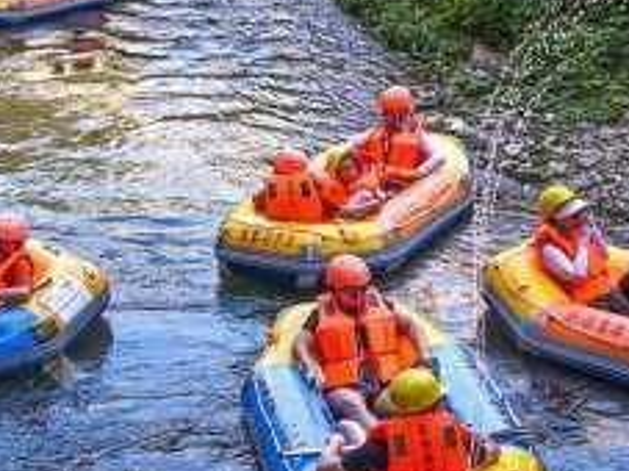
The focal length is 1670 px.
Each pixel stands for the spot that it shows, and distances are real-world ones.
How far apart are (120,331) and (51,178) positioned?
3.10 metres

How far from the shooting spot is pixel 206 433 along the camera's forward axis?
1094 centimetres

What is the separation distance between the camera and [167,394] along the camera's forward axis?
11.5 metres

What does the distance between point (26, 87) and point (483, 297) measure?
274 inches

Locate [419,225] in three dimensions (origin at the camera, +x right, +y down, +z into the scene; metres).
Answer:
(0.83, -0.08, 13.21)

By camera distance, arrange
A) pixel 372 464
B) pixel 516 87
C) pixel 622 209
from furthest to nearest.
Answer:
pixel 516 87
pixel 622 209
pixel 372 464

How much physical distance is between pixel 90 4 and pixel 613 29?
6.26 m

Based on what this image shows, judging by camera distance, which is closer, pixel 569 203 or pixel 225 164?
pixel 569 203

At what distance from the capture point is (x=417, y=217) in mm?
13188

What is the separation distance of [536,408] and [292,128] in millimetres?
5843

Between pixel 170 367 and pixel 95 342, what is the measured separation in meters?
0.72

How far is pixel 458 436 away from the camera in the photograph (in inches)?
361

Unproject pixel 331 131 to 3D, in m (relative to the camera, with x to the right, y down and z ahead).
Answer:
(0.16, -0.99, 16.11)

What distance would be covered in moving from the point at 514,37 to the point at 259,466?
26.8ft

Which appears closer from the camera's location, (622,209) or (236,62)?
(622,209)

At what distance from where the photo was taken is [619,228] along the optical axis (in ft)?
44.8

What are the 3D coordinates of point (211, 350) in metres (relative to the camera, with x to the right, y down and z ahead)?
(-0.73, 0.83, 12.14)

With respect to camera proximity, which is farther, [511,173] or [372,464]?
[511,173]

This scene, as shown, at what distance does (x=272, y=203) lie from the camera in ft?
42.8

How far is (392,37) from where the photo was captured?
723 inches

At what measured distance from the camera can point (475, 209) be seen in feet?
46.7

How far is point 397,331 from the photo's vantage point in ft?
35.1

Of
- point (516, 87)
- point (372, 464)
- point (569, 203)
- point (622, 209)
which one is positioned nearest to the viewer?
point (372, 464)
